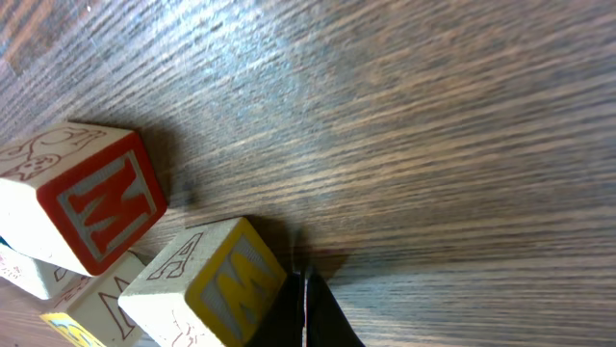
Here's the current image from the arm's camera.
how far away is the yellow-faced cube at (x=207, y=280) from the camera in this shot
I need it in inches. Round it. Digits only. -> 3
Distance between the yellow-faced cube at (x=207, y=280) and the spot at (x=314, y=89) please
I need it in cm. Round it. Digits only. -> 5
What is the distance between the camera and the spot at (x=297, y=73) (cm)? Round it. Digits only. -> 6
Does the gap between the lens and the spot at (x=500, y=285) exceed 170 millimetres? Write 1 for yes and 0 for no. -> 0
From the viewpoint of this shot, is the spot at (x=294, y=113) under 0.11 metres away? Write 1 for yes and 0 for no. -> 1
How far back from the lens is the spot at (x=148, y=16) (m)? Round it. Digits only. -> 0.07
